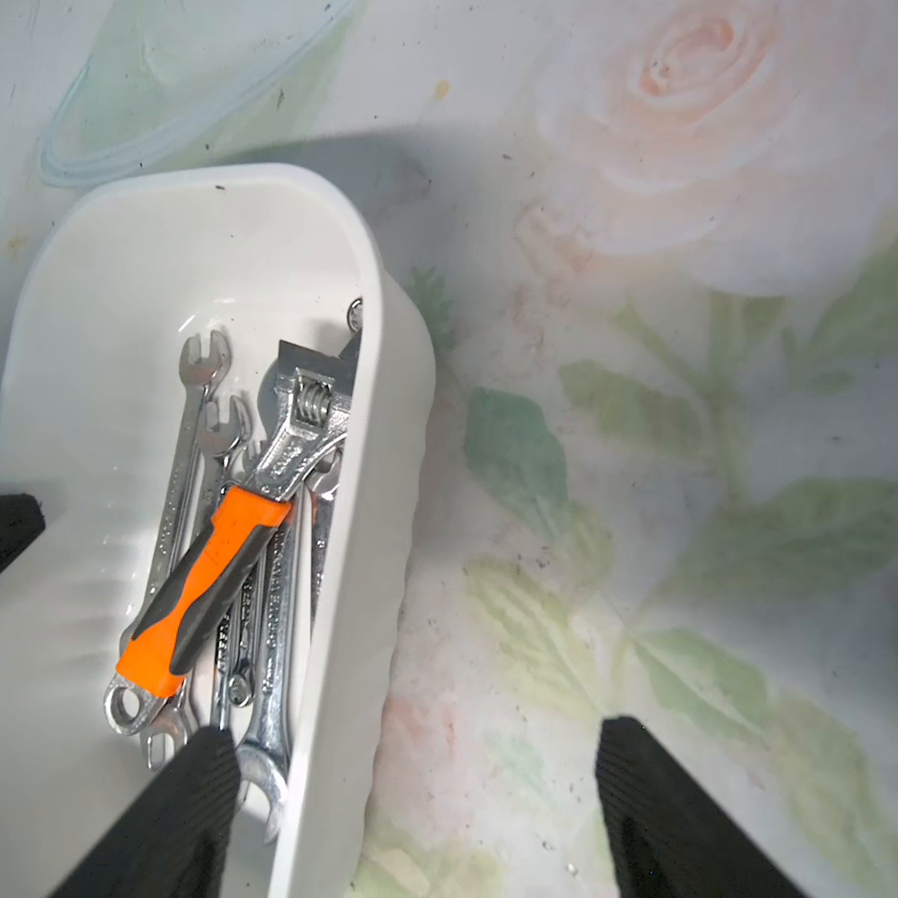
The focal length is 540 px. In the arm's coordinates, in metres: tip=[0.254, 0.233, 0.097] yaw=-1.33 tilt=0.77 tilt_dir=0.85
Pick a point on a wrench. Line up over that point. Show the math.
Wrench: at (268, 742)
Going straight down, the gripper lands at: (536, 639)
Error right in the picture ≈ -0.105 m
Error up in the picture ≈ -0.047 m
Picture right, in the arm's axes = (cos(yaw), sin(yaw)) = (cos(-1.33), sin(-1.33)) = (0.238, -0.971)
Picture up, in the arm's axes = (-sin(yaw), cos(yaw)) = (0.971, 0.238)
Move = error right · picture right + error up · picture up = -0.105 · (0.238, -0.971) + (-0.047) · (0.971, 0.238) = (-0.071, 0.091) m
Goal = tip + move = (0.254, 0.233) + (-0.071, 0.091) = (0.183, 0.324) m
Distance to move = √((-0.071)² + 0.091²) = 0.115 m
Lined up to begin with (within 0.02 m)? 0.115 ≥ 0.02, so no
